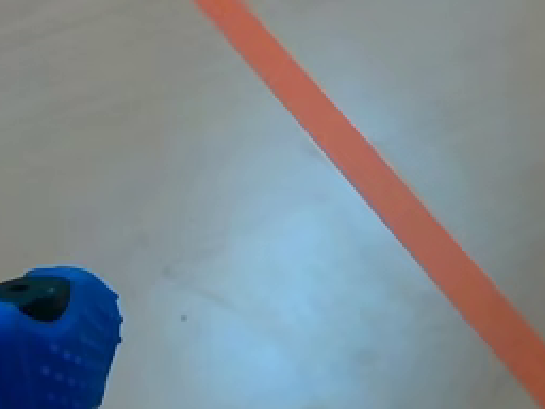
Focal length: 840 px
Which one is closer up, the point at (75, 192) or the point at (92, 1)?
[a] the point at (75, 192) [b] the point at (92, 1)
=> [a]
I'm checking: the point at (143, 388) further than 550 mm from the camera?
[a] Yes [b] No
=> [b]
I want to know how far the point at (22, 139) is from the camera.
[a] 89 mm [b] 715 mm [c] 178 mm [d] 357 mm
=> [d]
